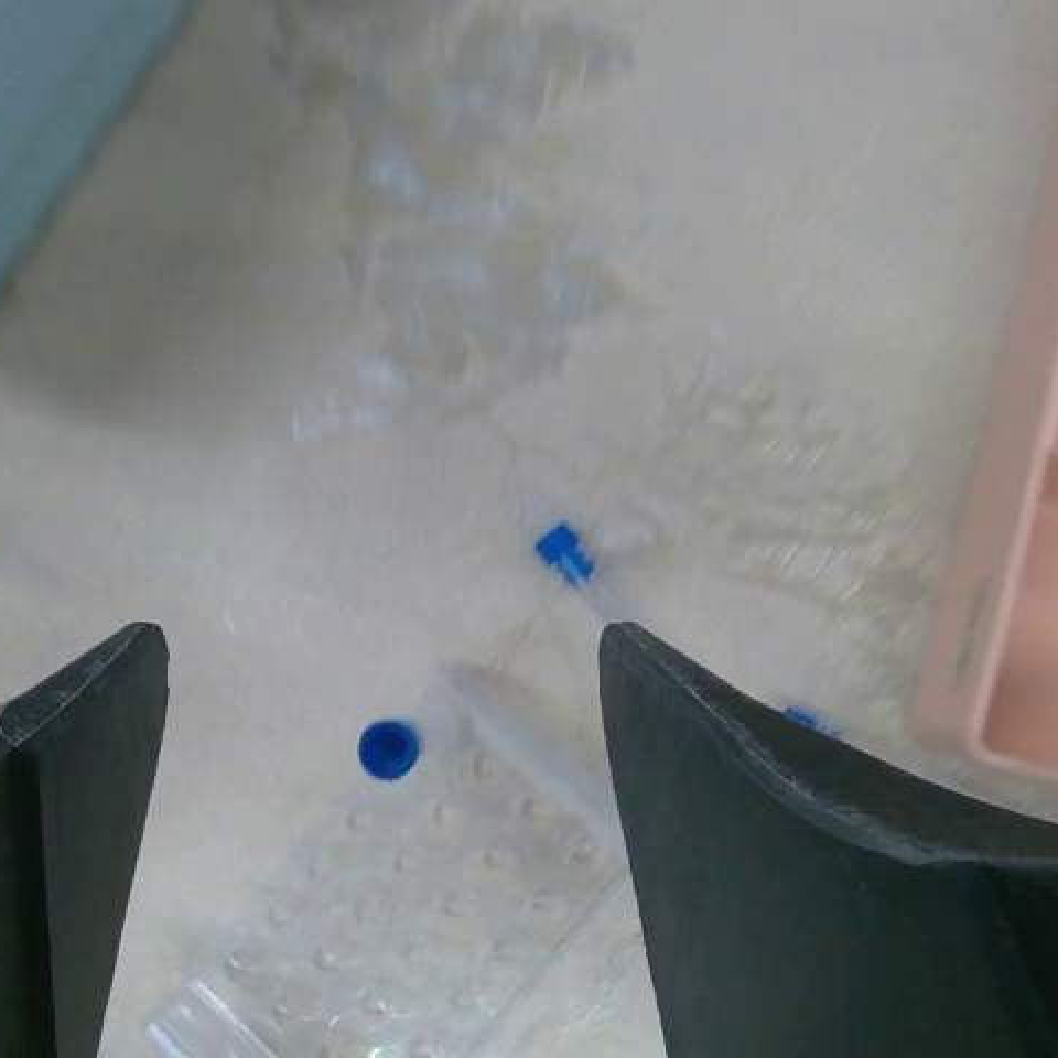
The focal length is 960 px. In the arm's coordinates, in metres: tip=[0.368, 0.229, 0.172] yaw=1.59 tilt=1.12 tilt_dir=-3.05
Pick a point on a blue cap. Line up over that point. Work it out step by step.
Blue cap: at (391, 739)
Where the gripper would land: (467, 696)
Offset right in the image ≈ -0.010 m
Offset up in the image ≈ -0.014 m
Image right, in the arm's axes = (cos(yaw), sin(yaw)) = (cos(1.59), sin(1.59)) = (-0.019, 1.000)
Image up, in the arm's axes = (-sin(yaw), cos(yaw)) = (-1.000, -0.019)
Move = offset right × image right + offset up × image up = -0.010 × (-0.019, 1.000) + (-0.014) × (-1.000, -0.019) = (0.014, -0.010) m
New position = tip + move = (0.368, 0.229) + (0.014, -0.010) = (0.382, 0.219) m
Distance to move = √(0.014² + (-0.010)²) = 0.017 m
Lined up before the move (within 0.02 m)? 0.017 < 0.02, so yes
